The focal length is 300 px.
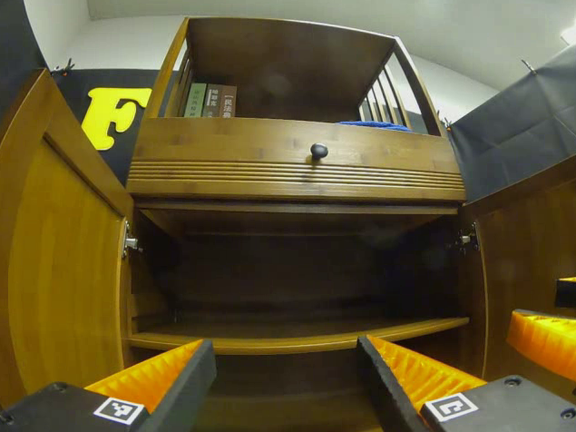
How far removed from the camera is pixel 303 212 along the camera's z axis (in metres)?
0.417

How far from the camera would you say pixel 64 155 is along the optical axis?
164mm

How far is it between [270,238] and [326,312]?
0.868 feet

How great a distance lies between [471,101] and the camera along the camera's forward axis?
2066mm

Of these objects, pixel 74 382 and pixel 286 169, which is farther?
pixel 286 169

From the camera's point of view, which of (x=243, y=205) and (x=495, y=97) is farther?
(x=495, y=97)

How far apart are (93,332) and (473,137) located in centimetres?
157.6

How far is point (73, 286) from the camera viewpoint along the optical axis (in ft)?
0.625

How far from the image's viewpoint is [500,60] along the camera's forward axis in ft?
6.169

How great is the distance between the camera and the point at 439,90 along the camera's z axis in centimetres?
199.7

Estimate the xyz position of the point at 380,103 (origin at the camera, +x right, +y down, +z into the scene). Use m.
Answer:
(0.307, -0.417, 0.852)

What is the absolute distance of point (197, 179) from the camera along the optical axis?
0.392 meters

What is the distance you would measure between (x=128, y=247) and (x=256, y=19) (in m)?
0.680

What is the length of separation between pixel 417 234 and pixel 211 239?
0.498 meters

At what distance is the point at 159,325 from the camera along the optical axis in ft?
1.583

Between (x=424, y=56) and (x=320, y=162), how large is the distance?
2.561 meters

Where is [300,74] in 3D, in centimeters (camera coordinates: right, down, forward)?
(4.2, -49.7, 80.4)

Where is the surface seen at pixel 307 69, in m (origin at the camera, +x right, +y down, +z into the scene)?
(0.061, -0.505, 0.780)

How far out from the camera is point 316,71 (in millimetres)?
789

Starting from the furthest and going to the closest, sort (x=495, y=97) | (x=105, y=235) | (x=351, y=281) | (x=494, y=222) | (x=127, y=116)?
(x=495, y=97)
(x=127, y=116)
(x=351, y=281)
(x=494, y=222)
(x=105, y=235)

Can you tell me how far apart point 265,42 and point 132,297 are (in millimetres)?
760

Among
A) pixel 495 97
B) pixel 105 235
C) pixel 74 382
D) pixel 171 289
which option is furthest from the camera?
pixel 495 97

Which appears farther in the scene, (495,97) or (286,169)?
(495,97)
